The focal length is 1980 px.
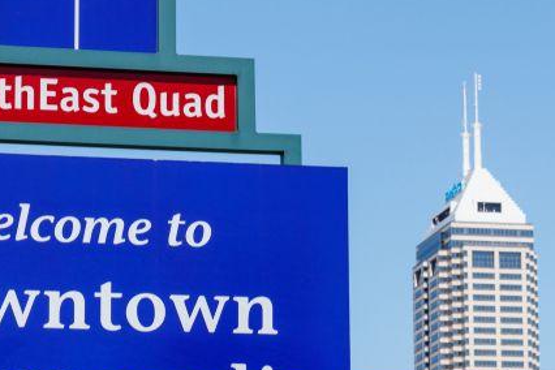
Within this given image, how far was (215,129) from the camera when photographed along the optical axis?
1665 centimetres

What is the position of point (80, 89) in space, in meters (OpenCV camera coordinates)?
(-1.63, -0.79, 16.50)

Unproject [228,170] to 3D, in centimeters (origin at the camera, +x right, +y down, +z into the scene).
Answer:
(-41, -12, 1652)

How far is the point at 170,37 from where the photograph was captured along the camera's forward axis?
54.9 ft

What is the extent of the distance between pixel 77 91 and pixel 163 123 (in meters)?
0.76

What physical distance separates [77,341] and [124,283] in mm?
624

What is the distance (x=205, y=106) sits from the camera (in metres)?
16.7

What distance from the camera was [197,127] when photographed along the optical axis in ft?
54.6

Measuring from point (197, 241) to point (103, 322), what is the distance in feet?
3.40

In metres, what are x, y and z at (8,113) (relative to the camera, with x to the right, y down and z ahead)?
(-2.21, -0.58, 16.39)

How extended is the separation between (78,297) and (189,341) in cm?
96

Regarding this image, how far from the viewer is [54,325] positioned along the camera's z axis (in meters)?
15.9

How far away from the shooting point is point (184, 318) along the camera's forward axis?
16173 millimetres

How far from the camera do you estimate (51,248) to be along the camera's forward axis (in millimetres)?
16070

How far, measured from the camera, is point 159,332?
52.8 feet

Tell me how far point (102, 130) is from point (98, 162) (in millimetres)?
260

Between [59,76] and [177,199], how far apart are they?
1.42 meters

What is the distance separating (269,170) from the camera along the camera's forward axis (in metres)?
16.6
